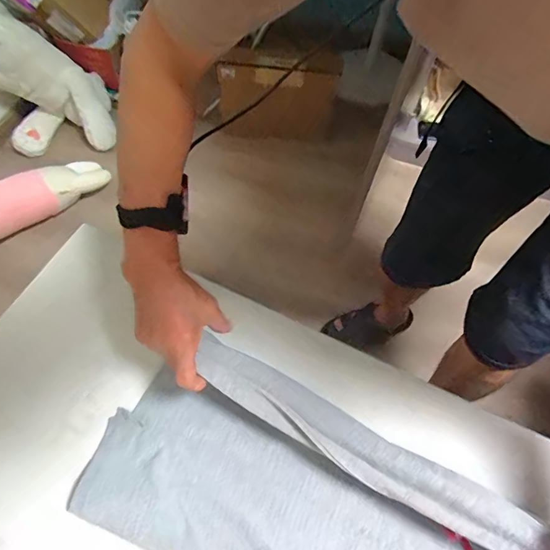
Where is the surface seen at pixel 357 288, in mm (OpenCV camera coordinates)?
(230, 43, 1219)

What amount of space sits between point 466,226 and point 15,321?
68.8 centimetres

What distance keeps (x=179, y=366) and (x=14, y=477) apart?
0.848ft

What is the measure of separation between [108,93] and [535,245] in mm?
1441

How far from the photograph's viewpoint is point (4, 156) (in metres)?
1.319

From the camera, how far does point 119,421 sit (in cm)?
51.1

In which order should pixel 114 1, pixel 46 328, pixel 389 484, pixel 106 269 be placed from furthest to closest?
pixel 114 1 → pixel 106 269 → pixel 46 328 → pixel 389 484

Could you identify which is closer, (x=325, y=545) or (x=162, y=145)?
(x=162, y=145)

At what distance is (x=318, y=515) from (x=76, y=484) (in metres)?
0.287

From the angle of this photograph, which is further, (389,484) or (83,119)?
(83,119)

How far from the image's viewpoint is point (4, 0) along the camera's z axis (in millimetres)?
1254

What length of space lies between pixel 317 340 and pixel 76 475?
35.3 centimetres

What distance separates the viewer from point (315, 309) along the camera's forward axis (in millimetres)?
1181

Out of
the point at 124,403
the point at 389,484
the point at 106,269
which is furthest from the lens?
the point at 106,269

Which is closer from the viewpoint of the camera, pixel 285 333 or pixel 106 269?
pixel 285 333

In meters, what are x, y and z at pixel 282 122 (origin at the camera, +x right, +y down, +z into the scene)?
(0.014, -0.436, 1.215)

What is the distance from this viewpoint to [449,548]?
472mm

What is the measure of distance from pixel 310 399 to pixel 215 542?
7.52 inches

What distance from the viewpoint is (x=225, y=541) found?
451 millimetres

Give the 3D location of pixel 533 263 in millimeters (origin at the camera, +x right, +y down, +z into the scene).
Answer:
(335, -13, 583)

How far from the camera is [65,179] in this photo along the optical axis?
1.191 meters

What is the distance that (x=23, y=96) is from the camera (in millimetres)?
1234

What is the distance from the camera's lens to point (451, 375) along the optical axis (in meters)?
0.724
